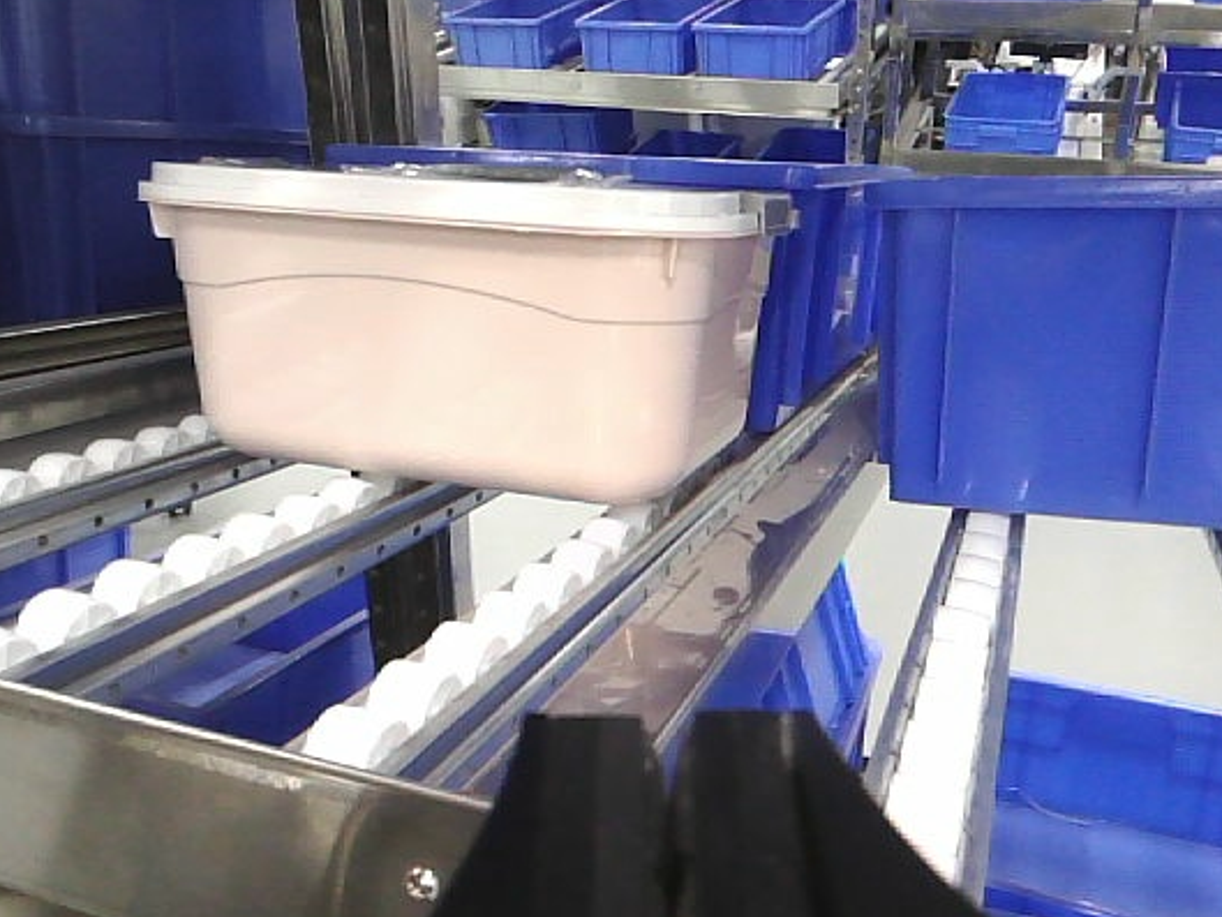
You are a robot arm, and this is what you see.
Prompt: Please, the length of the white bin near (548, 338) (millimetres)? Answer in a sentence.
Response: From one end to the other, the white bin near (548, 338) is roughly 291mm.

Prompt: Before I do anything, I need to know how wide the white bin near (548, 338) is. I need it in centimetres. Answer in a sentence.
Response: The width across the white bin near (548, 338) works out to 14.9cm.

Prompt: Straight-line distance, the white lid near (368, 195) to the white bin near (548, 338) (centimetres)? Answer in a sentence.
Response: A straight line from the white lid near (368, 195) to the white bin near (548, 338) would be 10.3cm long.

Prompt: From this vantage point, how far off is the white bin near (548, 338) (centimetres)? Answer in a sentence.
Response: The estimated depth of the white bin near (548, 338) from the camera is 53.0cm.

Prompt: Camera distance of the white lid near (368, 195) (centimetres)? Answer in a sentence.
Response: The camera is separated from the white lid near (368, 195) by 52.3cm.

